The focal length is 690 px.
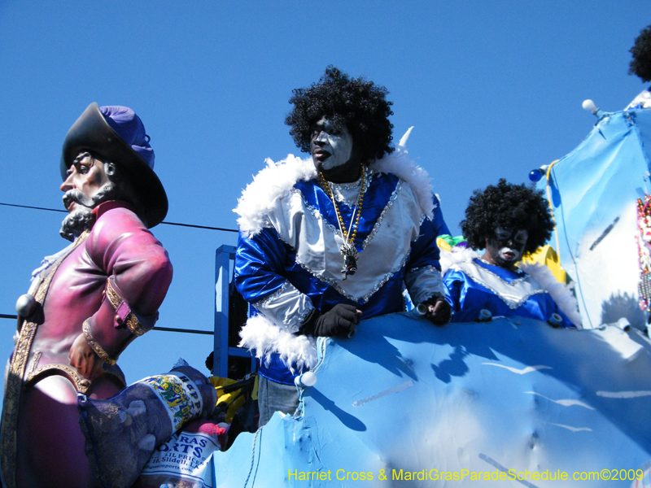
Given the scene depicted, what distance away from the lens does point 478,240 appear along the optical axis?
13.3ft

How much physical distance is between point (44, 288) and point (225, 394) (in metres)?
1.44

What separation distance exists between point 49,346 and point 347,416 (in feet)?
3.76

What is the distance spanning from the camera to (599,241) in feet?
13.5

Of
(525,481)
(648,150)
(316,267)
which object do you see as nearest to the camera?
(525,481)

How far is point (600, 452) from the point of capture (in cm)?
248

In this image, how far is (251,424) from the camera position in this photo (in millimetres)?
3646

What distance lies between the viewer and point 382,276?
2.84 m

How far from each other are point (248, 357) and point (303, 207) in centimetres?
194

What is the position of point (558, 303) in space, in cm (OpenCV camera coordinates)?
(123, 32, 365)

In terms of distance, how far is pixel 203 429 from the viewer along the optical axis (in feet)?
8.52

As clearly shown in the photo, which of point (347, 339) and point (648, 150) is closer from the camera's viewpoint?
point (347, 339)

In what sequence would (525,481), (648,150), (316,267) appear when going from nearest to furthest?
(525,481), (316,267), (648,150)

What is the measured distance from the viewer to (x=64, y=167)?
123 inches

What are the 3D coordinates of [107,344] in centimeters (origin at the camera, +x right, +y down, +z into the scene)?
(-79, 36, 251)

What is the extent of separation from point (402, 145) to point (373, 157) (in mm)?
202

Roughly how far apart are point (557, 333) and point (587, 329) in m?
0.18

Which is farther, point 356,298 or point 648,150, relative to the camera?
point 648,150

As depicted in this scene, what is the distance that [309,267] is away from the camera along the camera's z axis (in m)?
2.77

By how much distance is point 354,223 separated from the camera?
9.39ft

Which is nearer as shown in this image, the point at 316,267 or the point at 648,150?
the point at 316,267

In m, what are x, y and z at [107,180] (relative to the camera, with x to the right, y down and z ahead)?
(-0.94, -0.28, 2.98)

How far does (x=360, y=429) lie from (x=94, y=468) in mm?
912
